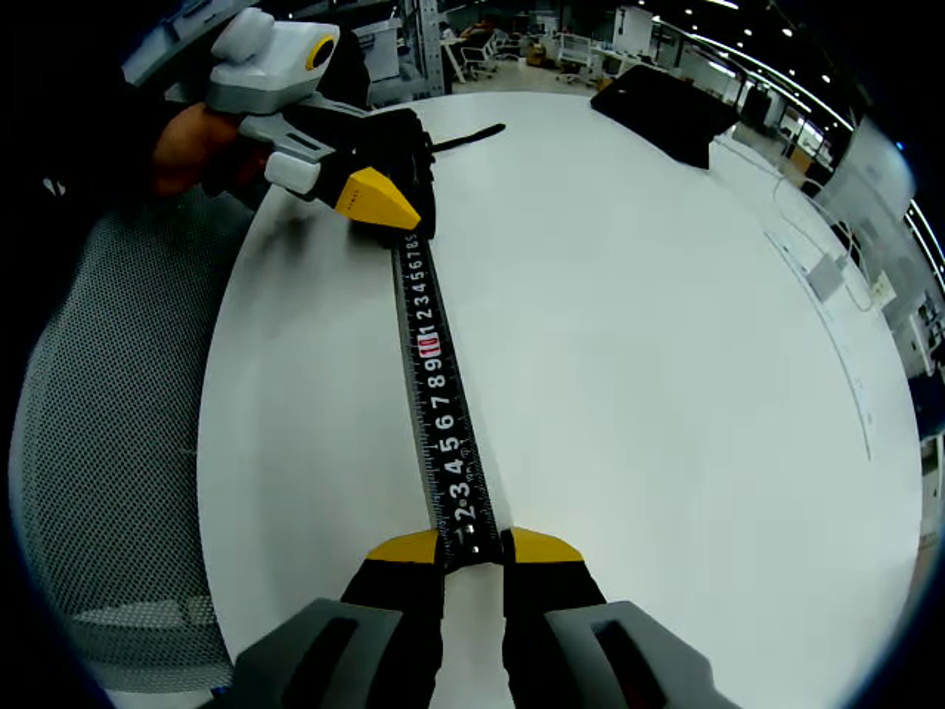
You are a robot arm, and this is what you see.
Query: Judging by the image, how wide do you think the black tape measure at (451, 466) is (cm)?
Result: 2.2 cm
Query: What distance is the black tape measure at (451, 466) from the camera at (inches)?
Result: 4.5 in
